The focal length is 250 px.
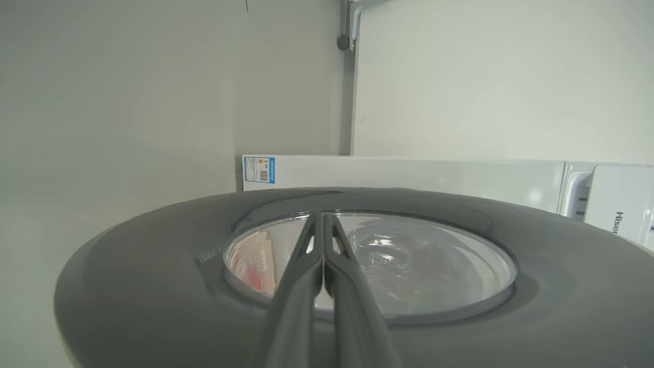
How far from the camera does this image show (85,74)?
0.333m

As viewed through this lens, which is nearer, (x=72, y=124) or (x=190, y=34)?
(x=72, y=124)

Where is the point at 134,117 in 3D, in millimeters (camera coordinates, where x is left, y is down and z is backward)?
(317, -128, -395)

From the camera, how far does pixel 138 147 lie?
0.404 meters

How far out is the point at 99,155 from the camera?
35.4 centimetres

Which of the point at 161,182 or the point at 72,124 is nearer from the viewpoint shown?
the point at 72,124

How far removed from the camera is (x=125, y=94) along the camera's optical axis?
15.02 inches

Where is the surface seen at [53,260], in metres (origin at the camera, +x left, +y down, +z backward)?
(0.365, 0.087, -0.310)

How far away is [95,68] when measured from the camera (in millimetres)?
344

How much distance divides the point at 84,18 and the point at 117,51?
5.3 cm

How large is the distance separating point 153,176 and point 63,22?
0.238 metres

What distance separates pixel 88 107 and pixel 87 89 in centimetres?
2.5

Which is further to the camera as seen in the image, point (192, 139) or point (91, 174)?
point (192, 139)

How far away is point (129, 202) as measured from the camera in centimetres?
39.7

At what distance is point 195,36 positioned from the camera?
48.7 cm

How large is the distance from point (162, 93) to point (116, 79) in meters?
0.072

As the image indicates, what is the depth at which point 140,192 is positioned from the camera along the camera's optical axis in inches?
16.21
